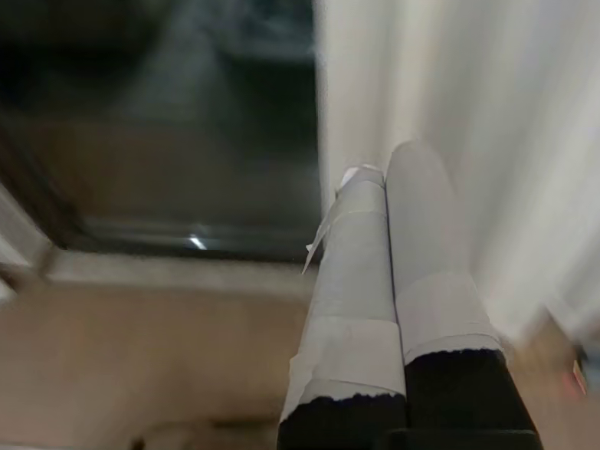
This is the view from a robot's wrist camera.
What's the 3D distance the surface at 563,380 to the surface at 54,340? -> Around 124.3 cm
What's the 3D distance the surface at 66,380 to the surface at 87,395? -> Around 6.9 cm
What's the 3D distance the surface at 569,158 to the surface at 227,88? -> Around 59.3 cm
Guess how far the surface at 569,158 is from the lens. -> Around 64.5 cm
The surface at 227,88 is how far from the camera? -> Around 91.3 cm
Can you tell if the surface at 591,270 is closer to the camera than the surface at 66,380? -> Yes
